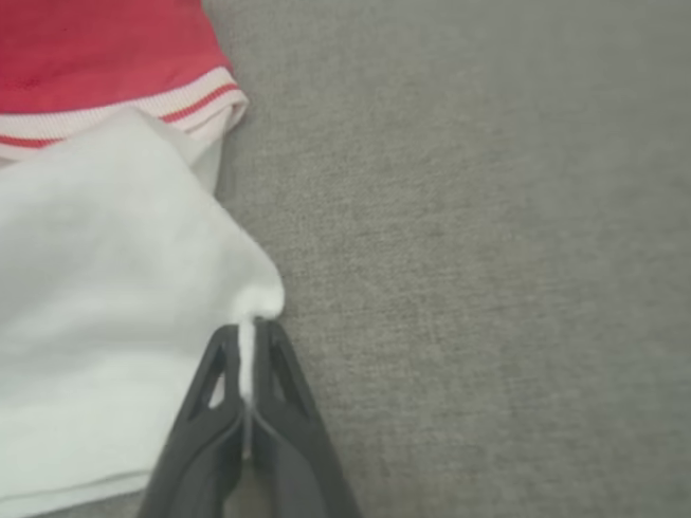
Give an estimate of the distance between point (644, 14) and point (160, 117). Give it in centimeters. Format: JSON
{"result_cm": 12.9}
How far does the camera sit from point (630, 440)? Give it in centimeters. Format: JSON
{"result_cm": 9.5}
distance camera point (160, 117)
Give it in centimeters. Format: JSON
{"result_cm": 12.0}
